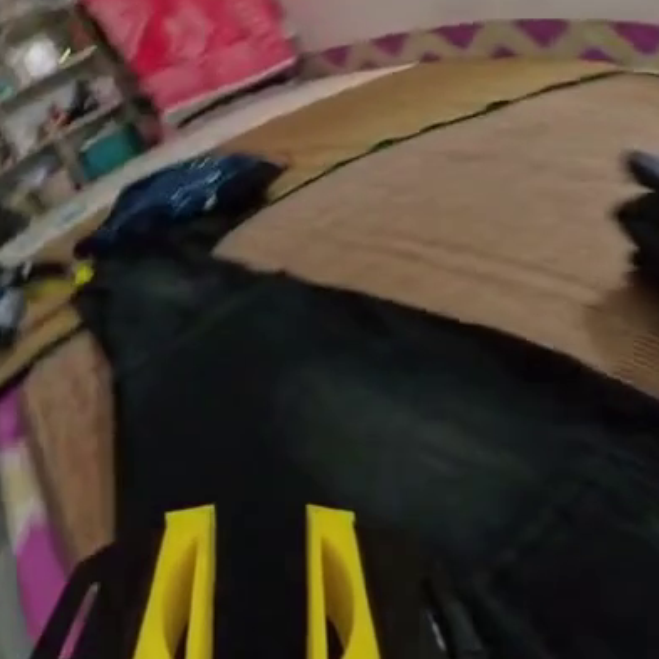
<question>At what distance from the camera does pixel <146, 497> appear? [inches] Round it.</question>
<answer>14 inches.</answer>
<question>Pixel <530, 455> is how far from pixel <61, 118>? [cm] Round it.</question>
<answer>329 centimetres.</answer>
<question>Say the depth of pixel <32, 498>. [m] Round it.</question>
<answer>0.43 metres.</answer>
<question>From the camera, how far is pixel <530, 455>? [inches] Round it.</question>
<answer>11 inches.</answer>
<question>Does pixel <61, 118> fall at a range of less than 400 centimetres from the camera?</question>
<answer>Yes.</answer>
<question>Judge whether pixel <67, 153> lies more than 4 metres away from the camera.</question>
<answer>No.</answer>
